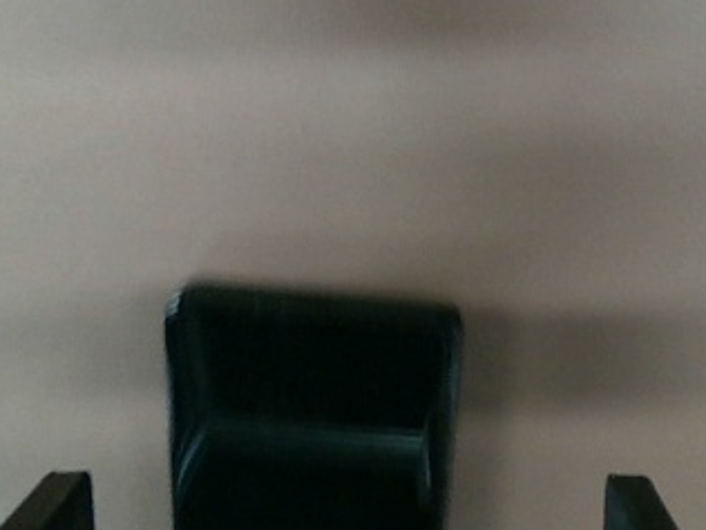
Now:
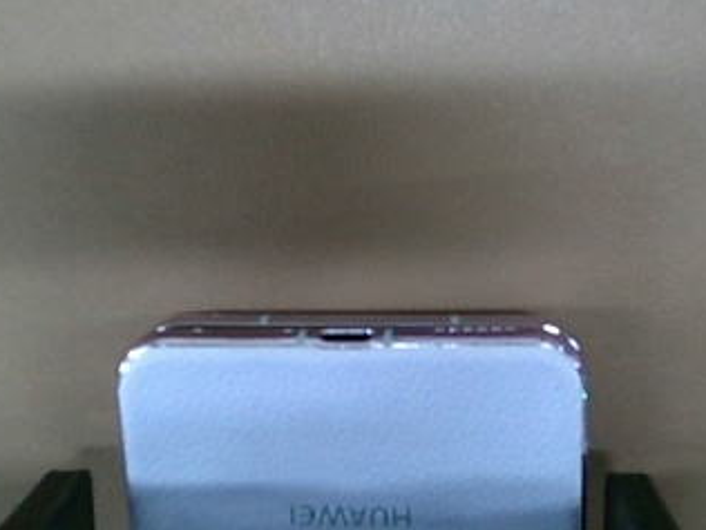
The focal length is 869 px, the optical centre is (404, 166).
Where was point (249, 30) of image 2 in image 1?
out of view
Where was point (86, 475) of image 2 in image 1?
on the gripper
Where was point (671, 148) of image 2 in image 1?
out of view
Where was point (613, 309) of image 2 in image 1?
out of view
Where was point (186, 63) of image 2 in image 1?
out of view
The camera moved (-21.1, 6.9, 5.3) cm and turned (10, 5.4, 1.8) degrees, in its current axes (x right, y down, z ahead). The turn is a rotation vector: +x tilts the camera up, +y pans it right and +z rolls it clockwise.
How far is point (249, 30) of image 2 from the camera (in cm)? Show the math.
Match in image 1: out of view, so can't triangulate
Estimated depth: about 13.7 cm
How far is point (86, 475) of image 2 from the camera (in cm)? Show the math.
Match in image 1: it moves with the camera, so can't triangulate
Estimated depth: about 14.7 cm
